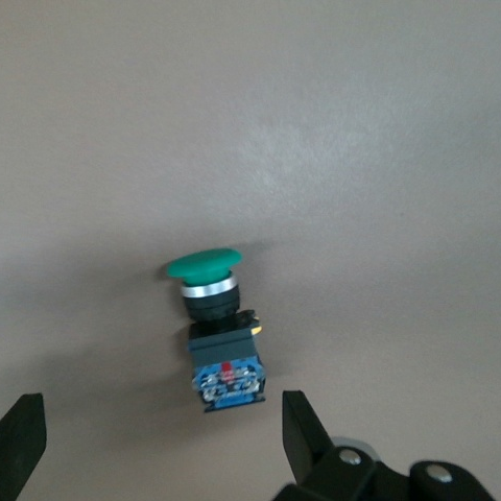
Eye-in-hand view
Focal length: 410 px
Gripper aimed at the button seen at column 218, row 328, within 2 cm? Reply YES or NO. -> NO
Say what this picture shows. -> A push button with a green mushroom-shaped head and a blue and black base lies on a plain greyish surface, with black gripper parts at the bottom edge.
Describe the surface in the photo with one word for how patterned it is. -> Plain
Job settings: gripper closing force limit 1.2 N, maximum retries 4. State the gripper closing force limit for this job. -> The gripper closing force limit is 1.2 N.
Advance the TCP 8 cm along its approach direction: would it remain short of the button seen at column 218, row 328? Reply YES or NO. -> NO
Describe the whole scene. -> A push button with a green domed head, a silver ring and a black and blue body lies on its side on a plain, greyish-beige surface. Black gripper parts reach in from the bottom left and bottom right, with metal screws visible on the right one. Soft shadows fall around the button, and a faint patch of light shines on the surface above it.
